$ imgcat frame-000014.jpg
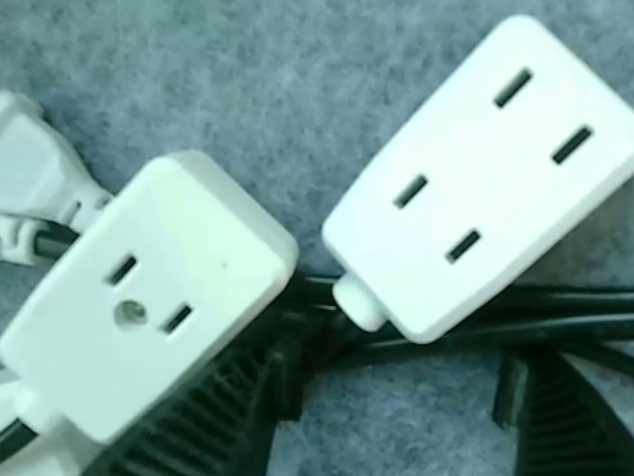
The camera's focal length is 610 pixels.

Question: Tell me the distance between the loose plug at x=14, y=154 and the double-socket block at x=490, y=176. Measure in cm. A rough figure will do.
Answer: 12 cm

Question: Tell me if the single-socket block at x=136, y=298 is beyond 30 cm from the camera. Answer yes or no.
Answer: no

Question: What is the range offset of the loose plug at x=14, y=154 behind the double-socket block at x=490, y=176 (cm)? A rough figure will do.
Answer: 5 cm

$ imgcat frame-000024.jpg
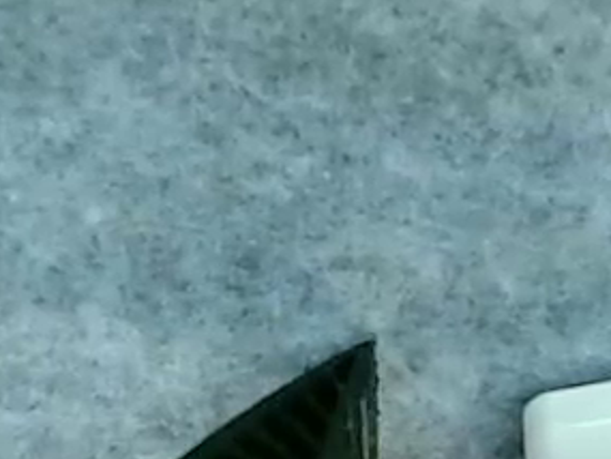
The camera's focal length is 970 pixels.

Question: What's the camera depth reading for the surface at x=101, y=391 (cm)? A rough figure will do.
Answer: 13 cm

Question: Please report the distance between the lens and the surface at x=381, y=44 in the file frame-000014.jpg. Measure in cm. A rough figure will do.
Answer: 15 cm

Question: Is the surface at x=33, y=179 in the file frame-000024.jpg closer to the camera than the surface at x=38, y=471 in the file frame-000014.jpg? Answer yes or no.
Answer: yes

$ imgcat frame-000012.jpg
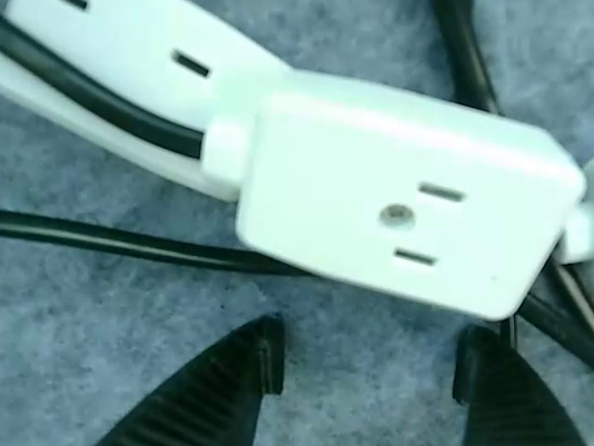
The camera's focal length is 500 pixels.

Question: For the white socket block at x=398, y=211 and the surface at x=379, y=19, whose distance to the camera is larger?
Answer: the surface at x=379, y=19

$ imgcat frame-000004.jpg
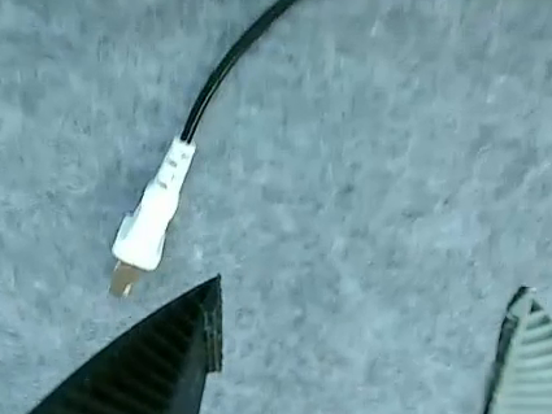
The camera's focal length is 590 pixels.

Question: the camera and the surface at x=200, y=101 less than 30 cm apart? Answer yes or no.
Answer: yes

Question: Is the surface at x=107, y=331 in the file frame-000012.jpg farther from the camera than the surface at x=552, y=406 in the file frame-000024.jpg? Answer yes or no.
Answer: yes

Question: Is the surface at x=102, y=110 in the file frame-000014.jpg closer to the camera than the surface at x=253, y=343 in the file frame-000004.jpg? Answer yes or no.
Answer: yes

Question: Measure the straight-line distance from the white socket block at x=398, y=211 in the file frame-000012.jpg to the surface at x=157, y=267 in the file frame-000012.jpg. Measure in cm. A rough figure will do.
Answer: 8 cm

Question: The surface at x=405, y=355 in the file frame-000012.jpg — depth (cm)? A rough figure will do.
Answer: 13 cm

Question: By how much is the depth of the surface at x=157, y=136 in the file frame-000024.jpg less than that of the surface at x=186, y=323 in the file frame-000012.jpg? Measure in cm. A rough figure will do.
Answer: 3 cm

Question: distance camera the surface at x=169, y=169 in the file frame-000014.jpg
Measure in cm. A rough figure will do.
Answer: 13 cm

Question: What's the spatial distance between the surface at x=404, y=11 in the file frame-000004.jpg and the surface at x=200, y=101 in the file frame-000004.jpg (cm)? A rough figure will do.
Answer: 6 cm

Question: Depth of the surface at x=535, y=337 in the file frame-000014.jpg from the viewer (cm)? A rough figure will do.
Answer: 12 cm

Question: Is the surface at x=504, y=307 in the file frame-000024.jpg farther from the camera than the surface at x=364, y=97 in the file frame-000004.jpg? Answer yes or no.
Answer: no

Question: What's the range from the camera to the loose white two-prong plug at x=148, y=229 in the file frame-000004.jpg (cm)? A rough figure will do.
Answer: 17 cm

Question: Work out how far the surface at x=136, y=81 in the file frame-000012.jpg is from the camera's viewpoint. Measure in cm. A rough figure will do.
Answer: 10 cm

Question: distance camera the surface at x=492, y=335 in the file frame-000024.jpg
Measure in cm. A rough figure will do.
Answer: 12 cm

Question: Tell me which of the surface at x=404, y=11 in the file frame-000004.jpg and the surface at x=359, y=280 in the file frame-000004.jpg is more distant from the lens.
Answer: the surface at x=359, y=280 in the file frame-000004.jpg

